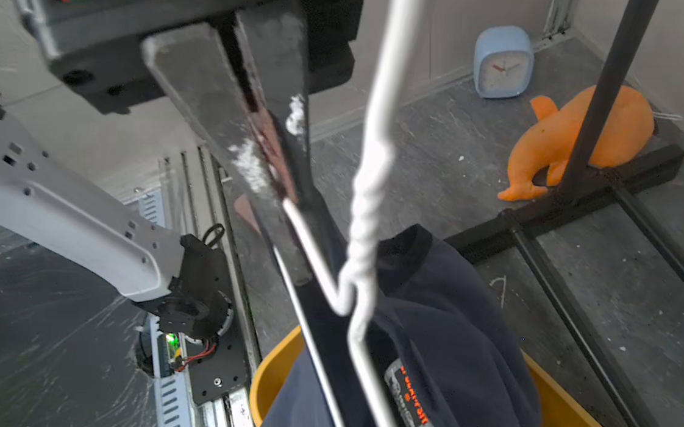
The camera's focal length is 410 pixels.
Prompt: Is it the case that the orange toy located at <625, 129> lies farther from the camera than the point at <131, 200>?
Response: Nope.

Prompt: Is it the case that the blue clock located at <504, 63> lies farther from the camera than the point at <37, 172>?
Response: Yep.

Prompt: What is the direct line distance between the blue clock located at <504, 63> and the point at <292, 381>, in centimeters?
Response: Estimated: 53.9 centimeters.

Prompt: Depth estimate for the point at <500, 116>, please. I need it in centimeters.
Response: Roughly 66.6 centimeters from the viewpoint.

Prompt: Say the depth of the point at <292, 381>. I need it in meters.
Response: Close to 0.428 meters.

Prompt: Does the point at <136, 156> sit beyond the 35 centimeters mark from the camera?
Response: Yep.

